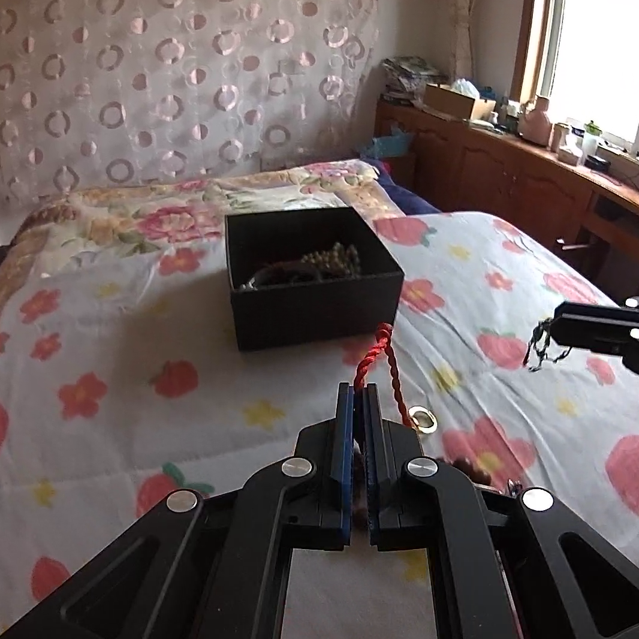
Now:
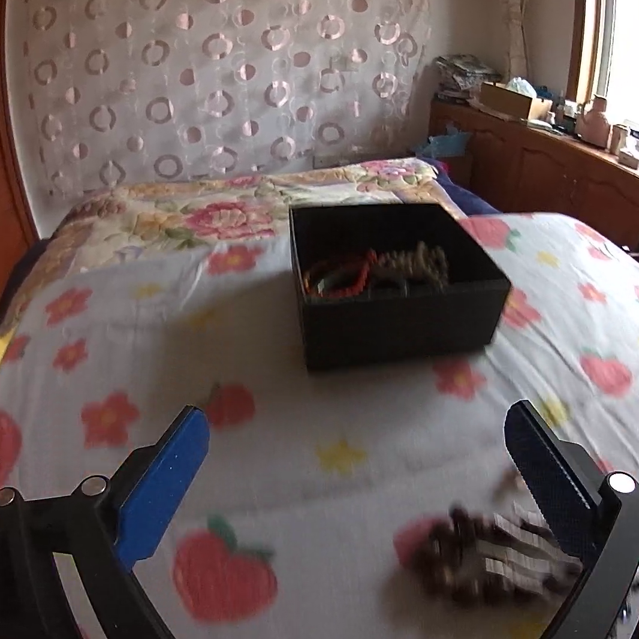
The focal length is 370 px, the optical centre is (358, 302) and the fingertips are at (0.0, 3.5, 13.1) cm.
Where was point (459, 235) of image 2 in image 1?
[368, 235]
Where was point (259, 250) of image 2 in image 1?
[203, 252]
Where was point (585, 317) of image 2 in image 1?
[487, 301]
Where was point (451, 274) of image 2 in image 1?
[362, 268]
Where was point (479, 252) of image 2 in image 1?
[382, 249]
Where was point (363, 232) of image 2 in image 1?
[287, 235]
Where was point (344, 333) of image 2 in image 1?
[264, 317]
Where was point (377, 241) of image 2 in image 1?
[300, 243]
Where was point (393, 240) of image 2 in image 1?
[314, 241]
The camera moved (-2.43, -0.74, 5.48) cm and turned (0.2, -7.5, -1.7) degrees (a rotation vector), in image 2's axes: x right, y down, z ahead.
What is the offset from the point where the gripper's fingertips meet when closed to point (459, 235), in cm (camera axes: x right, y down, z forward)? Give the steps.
Match in image 1: (368, 235)
Lens distortion: too large to triangulate
Depth ~ 27.3 cm
Right of the camera ~ 7.8 cm
Down from the camera ~ -5.2 cm
From the fingertips = (right, down, depth) - fingertips = (7.8, -5.2, 27.3) - (0.0, 3.5, 13.1) = (7.8, -8.7, 14.2) cm
Between the fingers? no
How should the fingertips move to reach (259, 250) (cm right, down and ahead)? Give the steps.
Match in image 1: (203, 252)
Lens distortion: small
With the camera's turn undone = (203, 252) rotated by (-0.2, 7.5, 1.7) degrees = (259, 252)
Disparity in y = 252 - 250 = 2 px, too small to triangulate
Depth ~ 33.7 cm
Right of the camera ~ -9.2 cm
Down from the camera ~ -4.9 cm
From the fingertips = (right, down, depth) - fingertips = (-9.2, -4.9, 33.7) - (0.0, 3.5, 13.1) = (-9.2, -8.4, 20.6) cm
Between the fingers? no
